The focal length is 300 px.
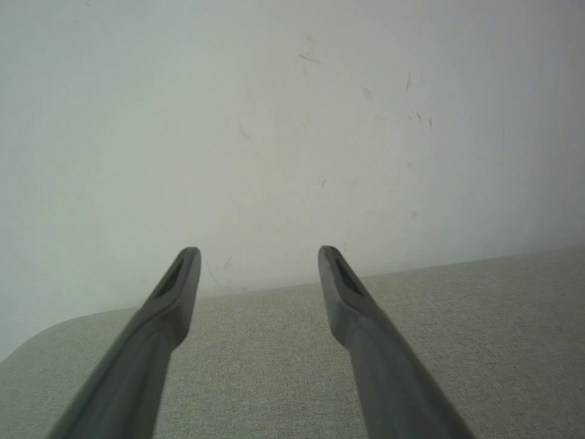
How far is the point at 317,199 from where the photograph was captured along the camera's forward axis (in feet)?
1.626

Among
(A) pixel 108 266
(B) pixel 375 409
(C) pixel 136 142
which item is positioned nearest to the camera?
(B) pixel 375 409

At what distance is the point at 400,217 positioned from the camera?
522 millimetres

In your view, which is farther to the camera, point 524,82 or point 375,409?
point 524,82

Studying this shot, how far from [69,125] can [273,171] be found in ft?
1.038

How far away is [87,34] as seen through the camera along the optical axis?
37.4 cm

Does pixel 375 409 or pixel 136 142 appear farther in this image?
pixel 136 142

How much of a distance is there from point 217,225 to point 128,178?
0.159 meters

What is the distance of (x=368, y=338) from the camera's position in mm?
72

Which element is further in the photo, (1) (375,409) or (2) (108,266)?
(2) (108,266)

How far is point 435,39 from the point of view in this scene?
41.7 centimetres

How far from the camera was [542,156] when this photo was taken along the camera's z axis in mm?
500

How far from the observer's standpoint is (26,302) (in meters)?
0.522

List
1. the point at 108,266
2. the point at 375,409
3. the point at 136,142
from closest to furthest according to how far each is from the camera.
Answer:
the point at 375,409 < the point at 136,142 < the point at 108,266

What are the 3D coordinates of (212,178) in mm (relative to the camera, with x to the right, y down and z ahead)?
(-127, -65, 466)

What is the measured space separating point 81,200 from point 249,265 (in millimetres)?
300

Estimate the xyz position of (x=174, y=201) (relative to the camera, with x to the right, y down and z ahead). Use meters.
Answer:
(-0.193, -0.030, 0.475)

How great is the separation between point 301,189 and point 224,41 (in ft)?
0.793

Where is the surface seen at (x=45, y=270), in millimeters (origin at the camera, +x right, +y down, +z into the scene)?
(-445, 93, 500)

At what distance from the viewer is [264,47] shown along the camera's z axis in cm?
40.2

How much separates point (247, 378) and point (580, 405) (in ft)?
0.847

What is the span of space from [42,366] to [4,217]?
0.266 m

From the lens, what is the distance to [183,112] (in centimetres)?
42.5
